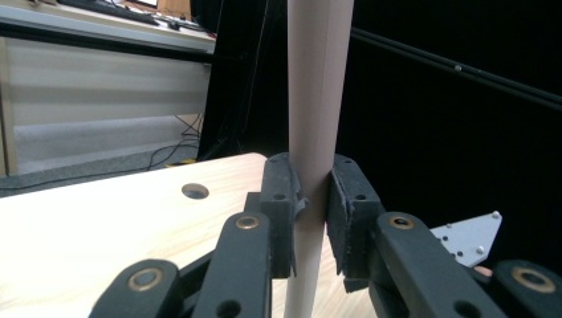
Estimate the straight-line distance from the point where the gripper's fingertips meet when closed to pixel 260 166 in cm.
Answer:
58.3

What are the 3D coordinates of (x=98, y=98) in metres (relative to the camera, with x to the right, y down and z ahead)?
(-0.874, -0.290, 1.369)

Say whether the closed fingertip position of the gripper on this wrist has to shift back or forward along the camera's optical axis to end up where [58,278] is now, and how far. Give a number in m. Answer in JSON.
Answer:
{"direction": "forward", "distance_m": 0.203}

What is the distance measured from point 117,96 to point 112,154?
396 mm

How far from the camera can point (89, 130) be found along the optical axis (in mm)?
1553

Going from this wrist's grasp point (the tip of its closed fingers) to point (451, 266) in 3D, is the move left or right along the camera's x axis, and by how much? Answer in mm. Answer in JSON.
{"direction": "right", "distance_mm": 24}

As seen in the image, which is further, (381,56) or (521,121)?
(381,56)

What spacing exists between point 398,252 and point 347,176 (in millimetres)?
33

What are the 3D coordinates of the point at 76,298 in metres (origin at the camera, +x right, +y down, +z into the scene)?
(-0.219, 0.149, 0.304)

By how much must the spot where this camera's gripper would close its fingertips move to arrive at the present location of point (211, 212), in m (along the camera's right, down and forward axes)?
(-0.129, 0.084, 0.380)

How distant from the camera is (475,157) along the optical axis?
102.3 cm

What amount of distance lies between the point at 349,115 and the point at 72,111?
125.8 centimetres

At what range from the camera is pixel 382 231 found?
0.07 metres

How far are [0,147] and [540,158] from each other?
77.18 inches

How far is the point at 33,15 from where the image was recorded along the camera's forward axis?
1.01 m

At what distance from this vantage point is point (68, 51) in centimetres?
117.8

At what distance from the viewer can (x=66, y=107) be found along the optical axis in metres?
1.28

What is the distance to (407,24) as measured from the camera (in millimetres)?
1075

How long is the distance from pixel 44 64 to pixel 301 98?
1471 mm

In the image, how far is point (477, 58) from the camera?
0.97m

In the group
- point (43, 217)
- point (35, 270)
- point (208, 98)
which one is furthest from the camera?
point (208, 98)

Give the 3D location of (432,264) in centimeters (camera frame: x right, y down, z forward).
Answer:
(3.0, 2.1, 5.7)

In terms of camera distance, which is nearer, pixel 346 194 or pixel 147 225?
pixel 346 194

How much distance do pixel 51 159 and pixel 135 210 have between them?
134.2 cm

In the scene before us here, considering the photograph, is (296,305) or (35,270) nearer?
(296,305)

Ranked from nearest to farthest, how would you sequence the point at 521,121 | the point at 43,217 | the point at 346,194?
1. the point at 346,194
2. the point at 43,217
3. the point at 521,121

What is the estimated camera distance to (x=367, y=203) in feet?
0.25
